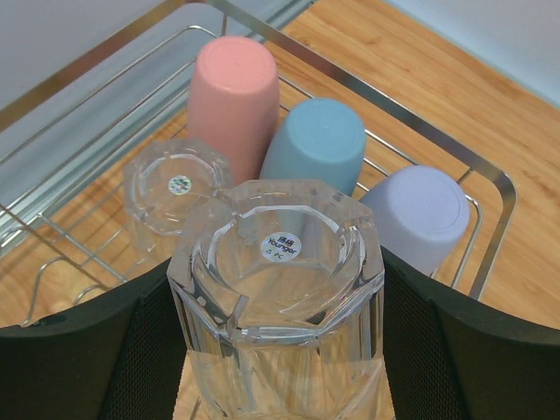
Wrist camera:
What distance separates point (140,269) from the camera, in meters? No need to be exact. It's about 0.30 meters away.
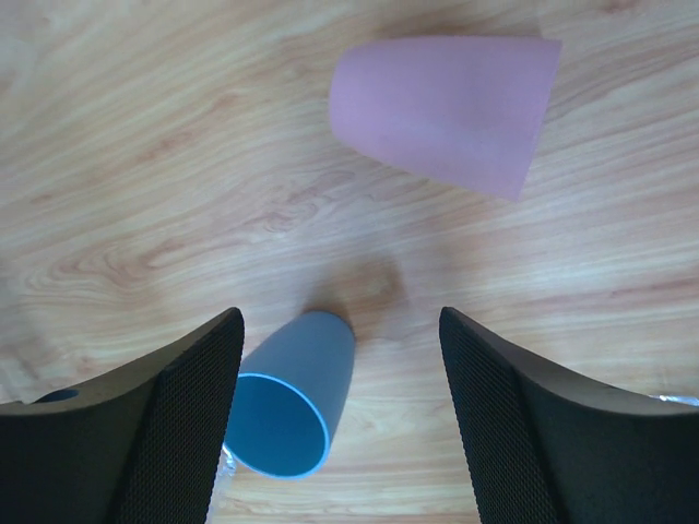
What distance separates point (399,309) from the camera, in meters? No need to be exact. It's about 0.31 meters away.
